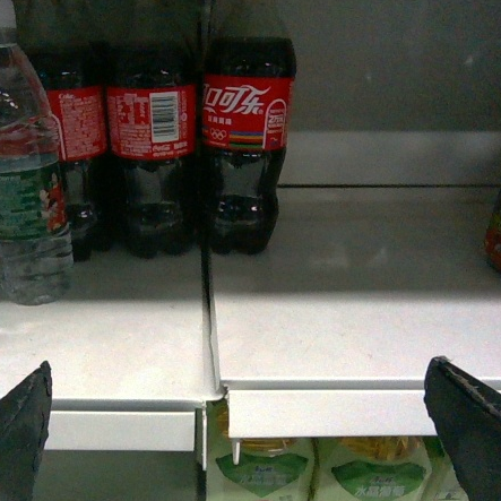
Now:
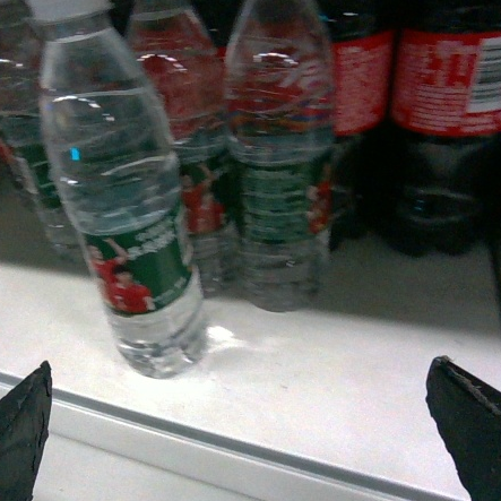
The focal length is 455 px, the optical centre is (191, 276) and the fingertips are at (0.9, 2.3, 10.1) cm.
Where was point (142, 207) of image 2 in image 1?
out of view
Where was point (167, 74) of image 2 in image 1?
out of view
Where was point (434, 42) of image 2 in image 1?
[122, 94]
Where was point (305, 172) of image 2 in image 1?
[35, 178]
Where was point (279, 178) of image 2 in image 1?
[14, 182]
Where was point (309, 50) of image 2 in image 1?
[24, 89]
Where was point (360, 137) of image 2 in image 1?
[87, 163]
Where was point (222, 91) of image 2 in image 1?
out of view
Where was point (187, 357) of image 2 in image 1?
out of view
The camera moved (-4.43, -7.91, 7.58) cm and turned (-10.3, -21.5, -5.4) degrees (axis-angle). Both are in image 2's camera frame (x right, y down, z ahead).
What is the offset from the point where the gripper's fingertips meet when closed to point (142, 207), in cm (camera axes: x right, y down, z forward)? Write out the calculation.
Match in image 1: out of view, so can't triangulate
Depth by eye ≈ 22.0 cm
Right of the camera = (x − centre x) × depth / focal length = (142 − 191) × 22.0 / 455 = -2.4 cm
Down from the camera = (y − centre y) × depth / focal length = (207 − 276) × 22.0 / 455 = -3.3 cm
Offset = (right, down, depth) − fingertips = (-2.4, -3.3, 22.0) − (0.9, 2.3, 10.1) = (-3.3, -5.6, 11.9) cm
Between the fingers? no
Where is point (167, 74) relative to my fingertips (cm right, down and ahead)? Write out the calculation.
Match in image 1: out of view, so can't triangulate
Depth by eye ≈ 25.6 cm
Right of the camera = (x − centre x) × depth / focal length = (167 − 191) × 25.6 / 455 = -1.4 cm
Down from the camera = (y − centre y) × depth / focal length = (74 − 276) × 25.6 / 455 = -11.4 cm
Offset = (right, down, depth) − fingertips = (-1.4, -11.4, 25.6) − (0.9, 2.3, 10.1) = (-2.3, -13.7, 15.5) cm
Between the fingers? no
